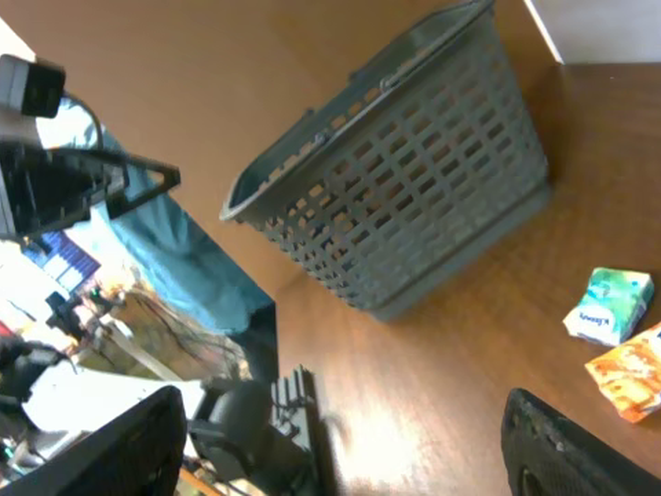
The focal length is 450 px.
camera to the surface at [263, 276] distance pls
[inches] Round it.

42 inches, roughly.

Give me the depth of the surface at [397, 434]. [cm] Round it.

I'd estimate 50 centimeters.

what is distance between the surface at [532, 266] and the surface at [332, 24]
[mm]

Just about 610 millimeters.

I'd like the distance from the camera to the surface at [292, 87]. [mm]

It's roughly 903 millimeters from the lens.

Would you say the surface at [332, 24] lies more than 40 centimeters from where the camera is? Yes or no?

Yes.

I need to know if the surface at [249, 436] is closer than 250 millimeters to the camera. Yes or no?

No.

